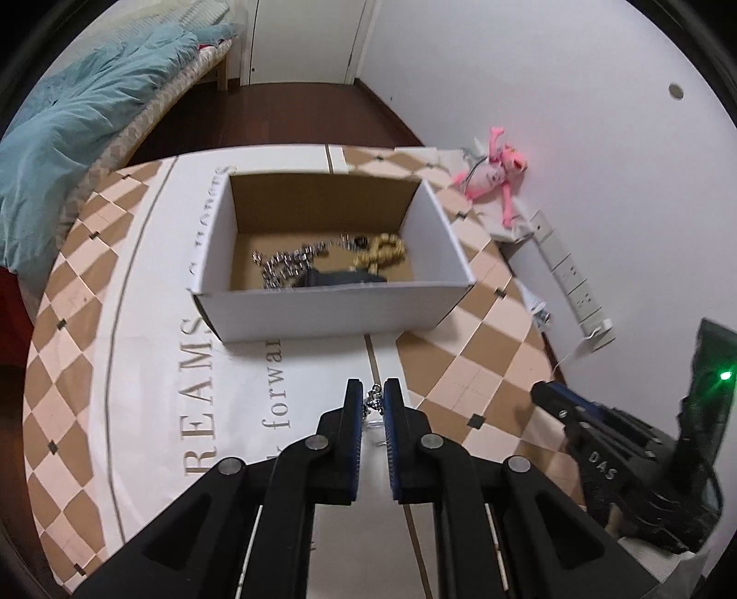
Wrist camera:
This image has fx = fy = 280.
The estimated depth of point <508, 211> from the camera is 78.4 cm.
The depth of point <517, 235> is 80.0 cm.
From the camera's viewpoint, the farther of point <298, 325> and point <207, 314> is point <298, 325>.
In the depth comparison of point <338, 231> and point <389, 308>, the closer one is point <389, 308>.
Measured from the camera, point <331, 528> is 15.1 cm away.
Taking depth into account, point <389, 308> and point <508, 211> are 79.6 cm apart.
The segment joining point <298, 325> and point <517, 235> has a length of 84.3 cm.
